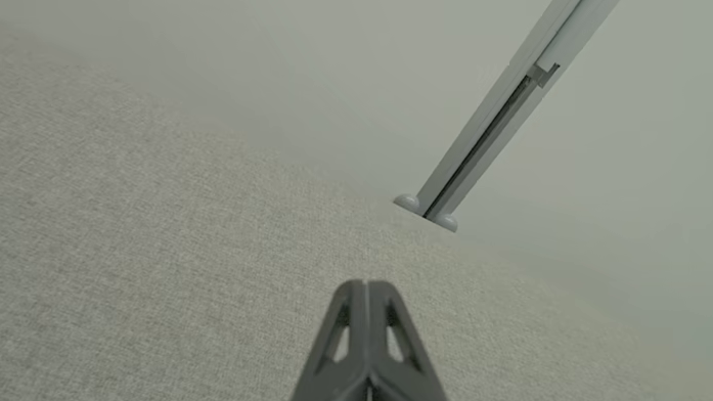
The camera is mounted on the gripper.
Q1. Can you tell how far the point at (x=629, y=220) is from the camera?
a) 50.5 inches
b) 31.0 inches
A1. b

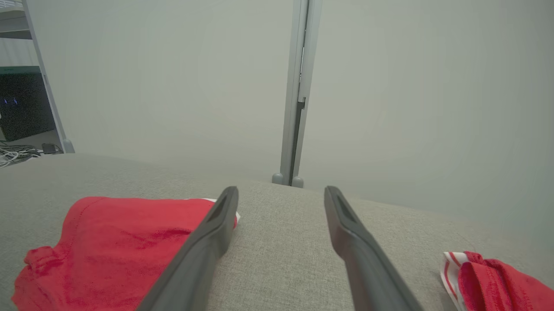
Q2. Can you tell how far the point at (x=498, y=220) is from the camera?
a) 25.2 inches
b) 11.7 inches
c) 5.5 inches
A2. a

